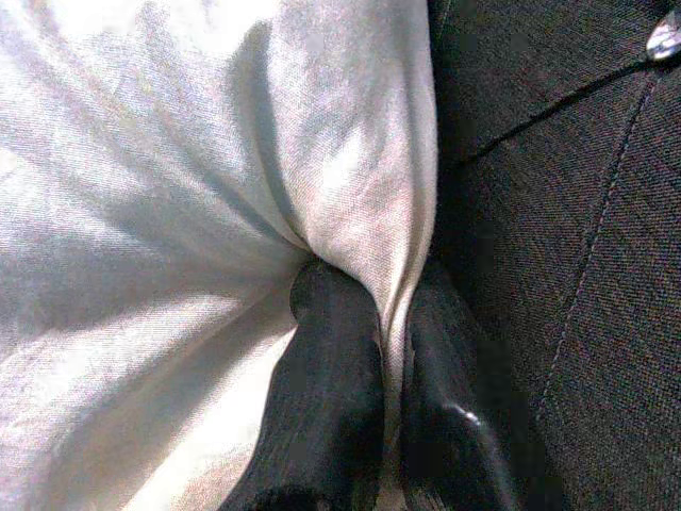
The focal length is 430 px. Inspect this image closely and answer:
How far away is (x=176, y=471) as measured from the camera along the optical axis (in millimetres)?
88

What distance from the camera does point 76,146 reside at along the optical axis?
0.249 ft

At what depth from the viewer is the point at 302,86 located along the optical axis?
0.067 metres

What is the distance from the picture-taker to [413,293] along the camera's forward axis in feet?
0.234

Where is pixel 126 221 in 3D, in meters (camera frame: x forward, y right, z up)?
(0.079, -0.039, 0.005)

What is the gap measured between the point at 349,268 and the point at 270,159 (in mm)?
22

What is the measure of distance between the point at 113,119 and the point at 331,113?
0.038 m

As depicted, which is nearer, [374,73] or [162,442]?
[374,73]

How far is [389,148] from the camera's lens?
67 millimetres

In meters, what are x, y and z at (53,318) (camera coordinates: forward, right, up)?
(0.085, -0.056, -0.013)

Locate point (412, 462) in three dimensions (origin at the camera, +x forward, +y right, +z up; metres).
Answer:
(0.066, 0.011, -0.032)

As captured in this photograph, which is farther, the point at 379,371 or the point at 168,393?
the point at 168,393

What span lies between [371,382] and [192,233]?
0.043m

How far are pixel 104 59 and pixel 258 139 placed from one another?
3.0 centimetres

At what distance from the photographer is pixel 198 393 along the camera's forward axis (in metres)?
0.091

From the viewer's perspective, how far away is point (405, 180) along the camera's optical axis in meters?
0.065

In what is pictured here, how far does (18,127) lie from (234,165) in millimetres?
40

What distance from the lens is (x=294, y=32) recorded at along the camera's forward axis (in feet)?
0.221

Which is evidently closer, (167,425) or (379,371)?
(379,371)

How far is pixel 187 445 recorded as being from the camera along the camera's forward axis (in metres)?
0.088
